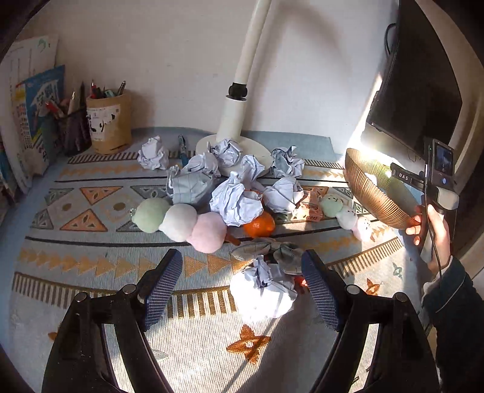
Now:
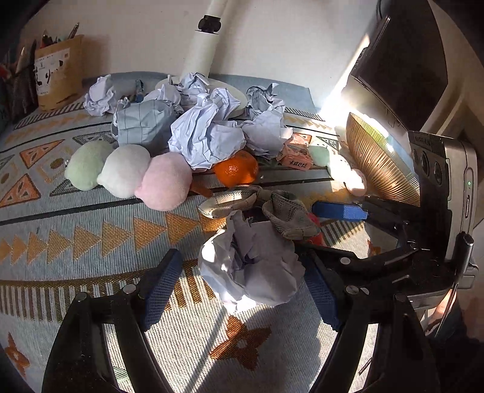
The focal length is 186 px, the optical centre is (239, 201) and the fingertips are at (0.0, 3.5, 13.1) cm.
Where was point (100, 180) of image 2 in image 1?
[161, 228]
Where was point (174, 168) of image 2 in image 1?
[215, 225]
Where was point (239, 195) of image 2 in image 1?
[259, 245]
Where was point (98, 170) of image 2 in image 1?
[160, 221]
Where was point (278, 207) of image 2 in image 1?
[283, 254]
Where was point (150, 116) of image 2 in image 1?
[197, 185]
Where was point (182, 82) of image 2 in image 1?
[218, 146]
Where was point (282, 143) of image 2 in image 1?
[296, 202]
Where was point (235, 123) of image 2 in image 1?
[257, 194]
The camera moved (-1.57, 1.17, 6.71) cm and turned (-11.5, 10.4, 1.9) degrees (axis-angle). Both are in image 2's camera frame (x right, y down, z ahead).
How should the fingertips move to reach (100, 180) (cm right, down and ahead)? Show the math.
Same point in image 1: (161, 228)
Lens distortion: too large to triangulate
Estimated depth ≈ 11.1 cm
Right of the camera ≈ -10.5 cm
Down from the camera ≈ -1.7 cm
Offset = (right, down, depth) - fingertips = (-10.5, -1.7, 11.1) - (0.0, 3.5, 13.1) = (-10.5, -5.2, -2.0) cm
Between the fingers? no
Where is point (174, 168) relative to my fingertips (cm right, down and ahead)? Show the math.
Same point in image 1: (215, 225)
Lens distortion: too large to triangulate
Estimated depth ≈ 13.1 cm
Right of the camera ≈ -4.8 cm
Down from the camera ≈ -2.5 cm
Offset = (right, down, depth) - fingertips = (-4.8, -2.5, 13.1) - (0.0, 3.5, 13.1) = (-4.8, -6.0, 0.0) cm
Between the fingers? no
